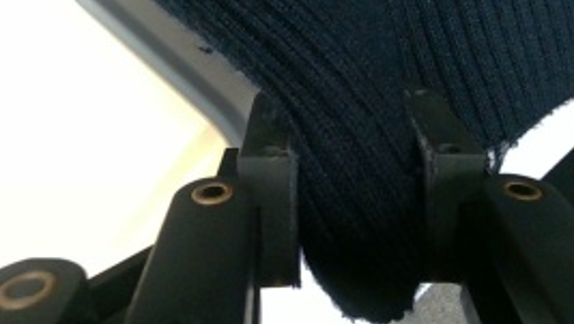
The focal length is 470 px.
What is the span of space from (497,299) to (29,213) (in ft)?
0.783

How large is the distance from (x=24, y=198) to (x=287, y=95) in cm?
20.0

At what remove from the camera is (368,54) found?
101 mm

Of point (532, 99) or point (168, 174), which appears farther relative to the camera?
point (168, 174)

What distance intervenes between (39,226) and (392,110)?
0.215m

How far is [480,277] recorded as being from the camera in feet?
0.248

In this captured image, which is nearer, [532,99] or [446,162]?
[446,162]

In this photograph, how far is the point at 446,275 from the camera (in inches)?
3.47

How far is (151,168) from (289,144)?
0.159m

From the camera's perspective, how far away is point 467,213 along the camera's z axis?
0.257ft

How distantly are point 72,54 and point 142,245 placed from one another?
9.9 centimetres

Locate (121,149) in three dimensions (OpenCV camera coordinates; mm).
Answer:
(-79, -6, 231)

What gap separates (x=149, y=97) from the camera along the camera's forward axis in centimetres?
22.2

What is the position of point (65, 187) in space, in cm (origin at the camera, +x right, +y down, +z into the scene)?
(-10.9, 1.3, 23.9)

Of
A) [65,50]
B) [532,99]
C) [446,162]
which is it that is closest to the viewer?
[446,162]

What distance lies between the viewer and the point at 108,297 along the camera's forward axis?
7.1 cm

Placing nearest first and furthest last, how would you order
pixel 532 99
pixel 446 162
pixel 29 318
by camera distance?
pixel 29 318, pixel 446 162, pixel 532 99

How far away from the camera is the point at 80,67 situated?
0.722 feet

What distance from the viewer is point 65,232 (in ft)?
0.810

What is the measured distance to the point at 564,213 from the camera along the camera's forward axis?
0.226 ft

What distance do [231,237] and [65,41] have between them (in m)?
0.187

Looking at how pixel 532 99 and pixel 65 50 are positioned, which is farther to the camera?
pixel 65 50

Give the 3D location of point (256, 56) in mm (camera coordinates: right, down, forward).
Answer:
(-6, -22, 98)
